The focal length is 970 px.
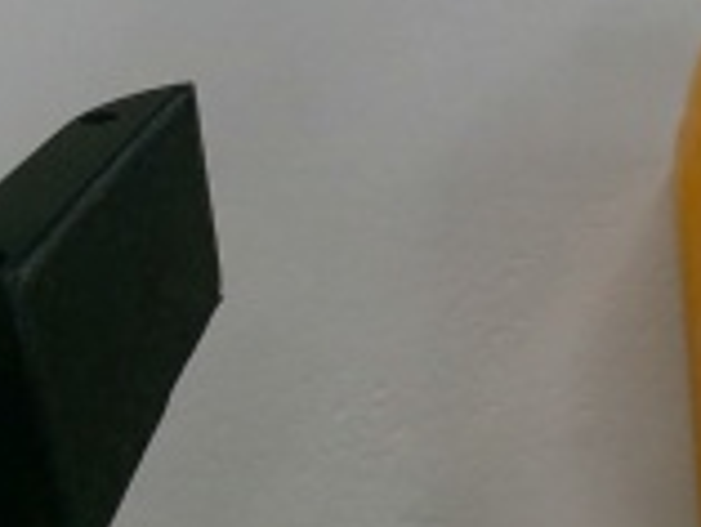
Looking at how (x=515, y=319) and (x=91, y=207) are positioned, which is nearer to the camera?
(x=91, y=207)

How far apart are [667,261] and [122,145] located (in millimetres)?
146

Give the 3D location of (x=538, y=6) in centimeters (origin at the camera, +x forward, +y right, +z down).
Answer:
(23.0, 4.6, -6.3)

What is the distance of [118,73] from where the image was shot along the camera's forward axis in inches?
9.58

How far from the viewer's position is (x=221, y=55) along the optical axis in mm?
241

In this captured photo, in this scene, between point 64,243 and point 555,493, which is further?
point 555,493

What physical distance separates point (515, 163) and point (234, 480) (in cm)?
9.1

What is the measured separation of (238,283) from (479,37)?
3.20 inches

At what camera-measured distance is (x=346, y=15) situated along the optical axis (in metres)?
0.238

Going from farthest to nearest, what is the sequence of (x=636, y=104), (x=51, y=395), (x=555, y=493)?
(x=636, y=104) → (x=555, y=493) → (x=51, y=395)

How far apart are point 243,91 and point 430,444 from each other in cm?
9.5

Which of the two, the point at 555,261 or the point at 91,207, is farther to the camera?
the point at 555,261

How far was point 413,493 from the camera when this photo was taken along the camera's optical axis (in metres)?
0.202

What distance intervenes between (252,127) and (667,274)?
0.102m

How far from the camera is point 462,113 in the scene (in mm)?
225

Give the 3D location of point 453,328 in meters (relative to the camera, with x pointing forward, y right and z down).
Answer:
(0.211, 0.023, 0.014)

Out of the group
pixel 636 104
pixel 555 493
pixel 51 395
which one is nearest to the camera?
pixel 51 395

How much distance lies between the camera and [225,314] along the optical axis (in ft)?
0.723

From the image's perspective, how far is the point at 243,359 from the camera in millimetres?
217

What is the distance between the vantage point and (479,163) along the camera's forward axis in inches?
8.69

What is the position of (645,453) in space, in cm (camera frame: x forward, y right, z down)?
(19.6, 6.1, 3.9)

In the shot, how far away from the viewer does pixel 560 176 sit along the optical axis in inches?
8.52

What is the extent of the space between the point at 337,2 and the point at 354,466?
112mm
